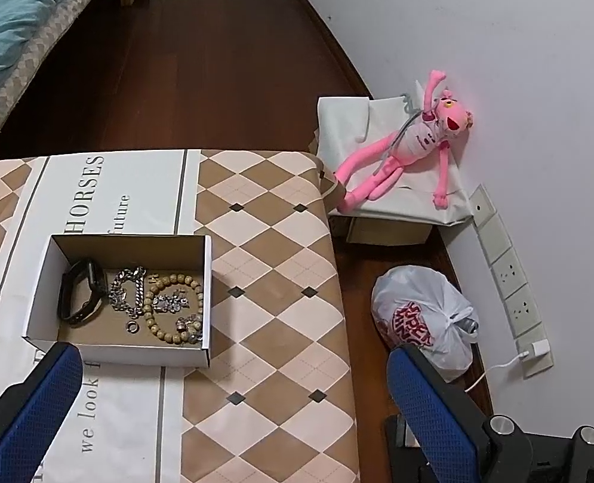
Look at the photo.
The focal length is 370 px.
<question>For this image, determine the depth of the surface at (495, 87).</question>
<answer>67.8 cm</answer>
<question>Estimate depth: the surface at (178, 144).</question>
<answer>112.9 cm</answer>
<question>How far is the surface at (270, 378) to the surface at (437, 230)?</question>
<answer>79.8 cm</answer>
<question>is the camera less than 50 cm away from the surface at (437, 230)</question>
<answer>no</answer>
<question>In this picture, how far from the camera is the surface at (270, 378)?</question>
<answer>35.9 cm</answer>
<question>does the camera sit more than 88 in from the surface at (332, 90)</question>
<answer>no</answer>
